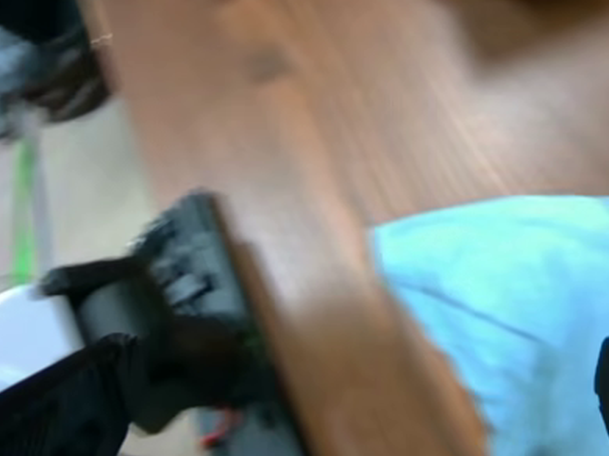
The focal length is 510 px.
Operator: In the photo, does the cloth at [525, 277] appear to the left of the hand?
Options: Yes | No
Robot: No
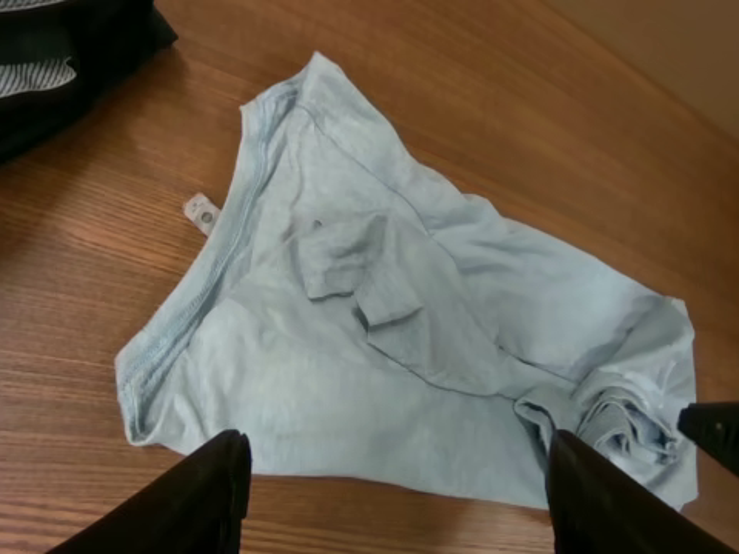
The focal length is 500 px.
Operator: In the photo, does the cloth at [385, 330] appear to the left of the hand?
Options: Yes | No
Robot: Yes
